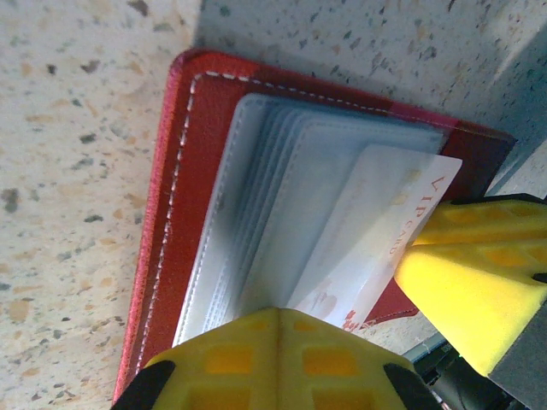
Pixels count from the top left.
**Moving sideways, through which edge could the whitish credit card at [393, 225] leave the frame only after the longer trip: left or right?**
Left

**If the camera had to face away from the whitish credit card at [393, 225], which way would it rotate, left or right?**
Left

